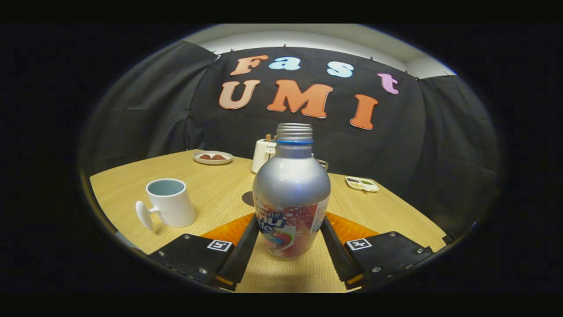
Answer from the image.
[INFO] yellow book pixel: no yellow book visible
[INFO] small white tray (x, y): (362, 184)
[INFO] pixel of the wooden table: (211, 185)
